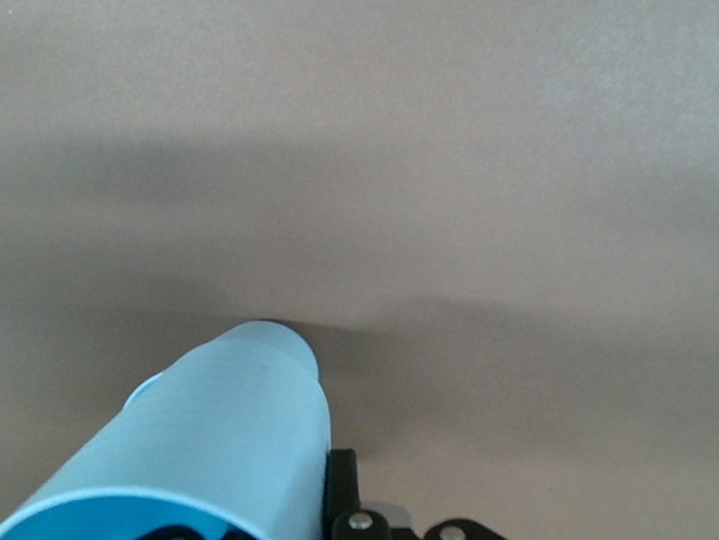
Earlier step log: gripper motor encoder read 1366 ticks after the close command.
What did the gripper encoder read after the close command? It read 1366 ticks.
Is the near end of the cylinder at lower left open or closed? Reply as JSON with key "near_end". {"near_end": "open"}
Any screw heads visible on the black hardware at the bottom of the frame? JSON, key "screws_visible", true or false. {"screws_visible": true}
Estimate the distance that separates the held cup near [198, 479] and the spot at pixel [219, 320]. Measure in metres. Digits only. 0.183
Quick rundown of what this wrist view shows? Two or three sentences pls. A light blue, cup-like cylinder sits at the lower left, next to black gripper parts along the bottom edge. The rest of the view is a plain grey-brown surface with soft shadows across it.
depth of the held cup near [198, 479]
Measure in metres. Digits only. 0.109
